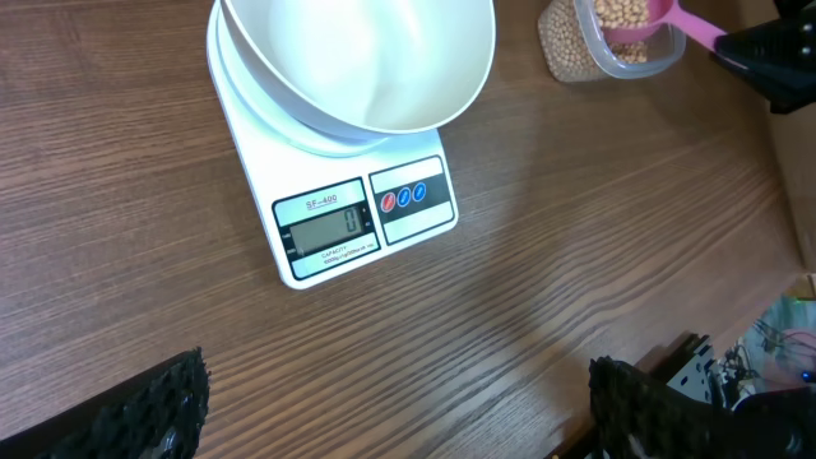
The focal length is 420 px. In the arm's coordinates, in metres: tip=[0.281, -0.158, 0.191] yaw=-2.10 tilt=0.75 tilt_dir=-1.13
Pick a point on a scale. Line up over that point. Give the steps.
Scale: pixel (352, 196)
Going straight down, the gripper lands at: (264, 317)
Offset right in the picture ≈ 0.052 m
Offset up in the picture ≈ 0.084 m
Picture right, in the arm's axes = (cos(yaw), sin(yaw)) = (cos(-2.10), sin(-2.10)) = (-0.505, -0.863)
Picture up, in the arm's axes = (-sin(yaw), cos(yaw)) = (0.863, -0.505)
Move = offset right * picture right + offset up * picture up = 0.052 * (-0.505, -0.863) + 0.084 * (0.863, -0.505) = (0.046, -0.087) m
Goal = tip + move = (0.281, -0.158) + (0.046, -0.087) = (0.327, -0.245) m
Distance to move = sqrt(0.046^2 + (-0.087)^2) = 0.098 m
Already lined up (within 0.02 m)? 0.098 >= 0.02, so no
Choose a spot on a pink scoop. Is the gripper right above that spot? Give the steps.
Pink scoop: pixel (698, 24)
Going straight down, the gripper lands at: (264, 317)
Offset right in the picture ≈ 0.342 m
Offset up in the picture ≈ 0.258 m
Picture right, in the arm's axes = (cos(yaw), sin(yaw)) = (cos(-2.10), sin(-2.10)) = (-0.505, -0.863)
Picture up, in the arm's axes = (-sin(yaw), cos(yaw)) = (0.863, -0.505)
Move = offset right * picture right + offset up * picture up = 0.342 * (-0.505, -0.863) + 0.258 * (0.863, -0.505) = (0.050, -0.425) m
Goal = tip + move = (0.281, -0.158) + (0.050, -0.425) = (0.331, -0.583) m
Distance to move = sqrt(0.050^2 + (-0.425)^2) = 0.428 m
Lined up (within 0.02 m)? 0.428 >= 0.02, so no
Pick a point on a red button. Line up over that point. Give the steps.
Red button: pixel (389, 199)
Going straight down, the gripper lands at: (264, 317)
Offset right in the picture ≈ 0.081 m
Offset up in the picture ≈ 0.085 m
Picture right, in the arm's axes = (cos(yaw), sin(yaw)) = (cos(-2.10), sin(-2.10)) = (-0.505, -0.863)
Picture up, in the arm's axes = (-sin(yaw), cos(yaw)) = (0.863, -0.505)
Move = offset right * picture right + offset up * picture up = 0.081 * (-0.505, -0.863) + 0.085 * (0.863, -0.505) = (0.032, -0.113) m
Goal = tip + move = (0.281, -0.158) + (0.032, -0.113) = (0.313, -0.271) m
Distance to move = sqrt(0.032^2 + (-0.113)^2) = 0.117 m
Already lined up (within 0.02 m)? 0.117 >= 0.02, so no
